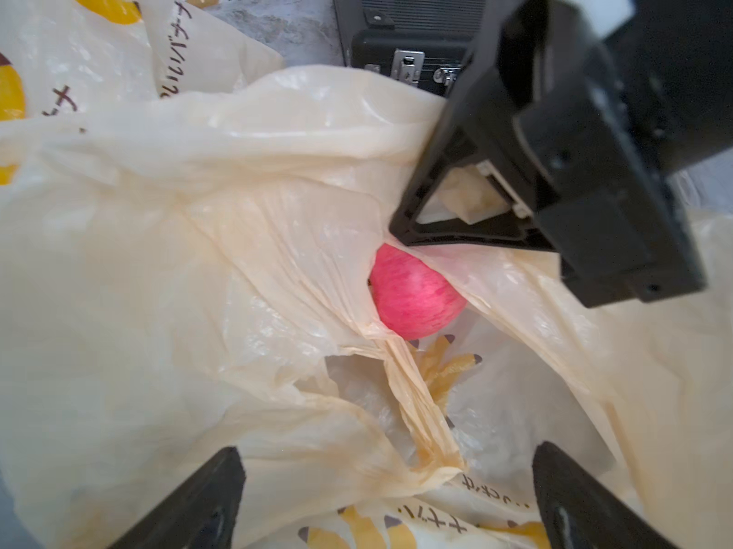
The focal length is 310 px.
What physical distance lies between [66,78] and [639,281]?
24.1cm

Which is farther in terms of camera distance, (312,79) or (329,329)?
(329,329)

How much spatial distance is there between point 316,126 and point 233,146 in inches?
1.16

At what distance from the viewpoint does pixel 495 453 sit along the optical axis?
7.55 inches

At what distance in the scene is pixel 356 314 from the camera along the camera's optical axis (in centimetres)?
14.7

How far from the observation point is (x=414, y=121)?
0.378 ft

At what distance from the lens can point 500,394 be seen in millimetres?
206

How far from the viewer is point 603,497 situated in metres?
0.061

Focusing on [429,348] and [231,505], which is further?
[429,348]

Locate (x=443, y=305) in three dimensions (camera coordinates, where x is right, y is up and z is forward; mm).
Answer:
(40, -15, 155)

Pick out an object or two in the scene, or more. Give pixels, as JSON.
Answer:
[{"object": "unknotted plastic bag", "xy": [167, 308]}]

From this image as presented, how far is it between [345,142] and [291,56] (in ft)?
0.990

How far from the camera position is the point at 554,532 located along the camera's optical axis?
0.251 ft

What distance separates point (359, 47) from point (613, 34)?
9.86 inches

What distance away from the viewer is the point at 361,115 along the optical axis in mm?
115

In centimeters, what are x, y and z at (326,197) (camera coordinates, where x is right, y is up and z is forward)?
(-1.7, 3.1, 13.7)

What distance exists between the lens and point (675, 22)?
0.058 metres

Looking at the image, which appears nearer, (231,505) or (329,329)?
(231,505)
